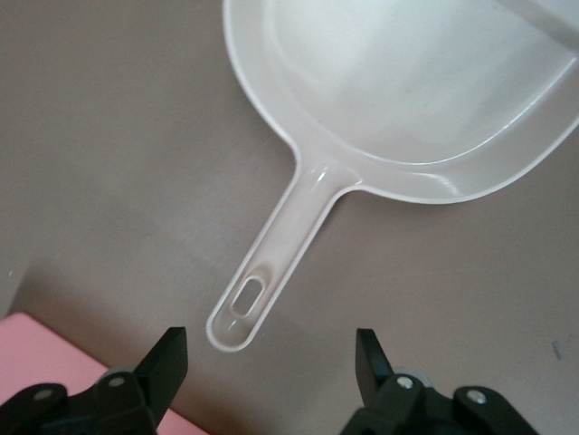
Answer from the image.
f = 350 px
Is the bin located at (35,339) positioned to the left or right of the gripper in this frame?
Left
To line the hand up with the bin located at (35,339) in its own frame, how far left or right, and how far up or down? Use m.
0.245 m to the left / 0.071 m down
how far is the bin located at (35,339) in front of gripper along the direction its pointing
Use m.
0.175 m
